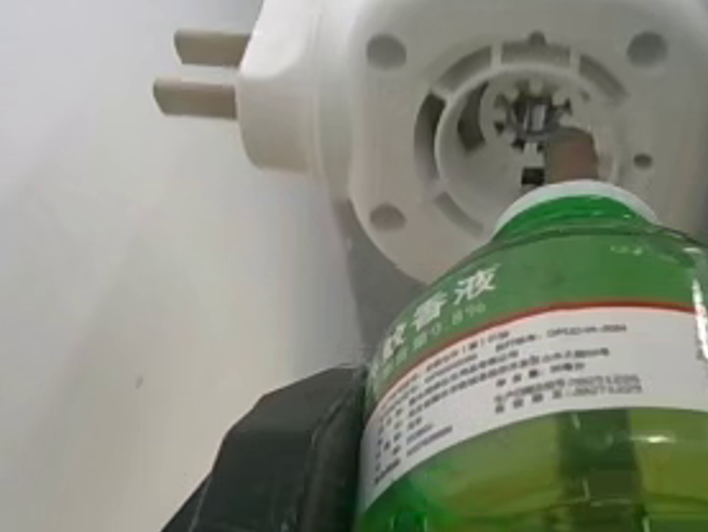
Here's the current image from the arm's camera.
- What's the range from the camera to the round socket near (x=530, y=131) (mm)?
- Approx. 144mm
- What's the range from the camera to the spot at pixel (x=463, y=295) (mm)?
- Approx. 81mm
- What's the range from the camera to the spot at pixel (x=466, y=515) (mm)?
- Approx. 69mm
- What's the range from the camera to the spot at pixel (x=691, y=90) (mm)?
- Approx. 136mm
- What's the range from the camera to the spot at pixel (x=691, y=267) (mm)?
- Approx. 78mm
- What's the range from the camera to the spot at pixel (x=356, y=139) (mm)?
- Approx. 148mm
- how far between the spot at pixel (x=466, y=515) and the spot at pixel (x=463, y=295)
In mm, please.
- Approx. 19mm
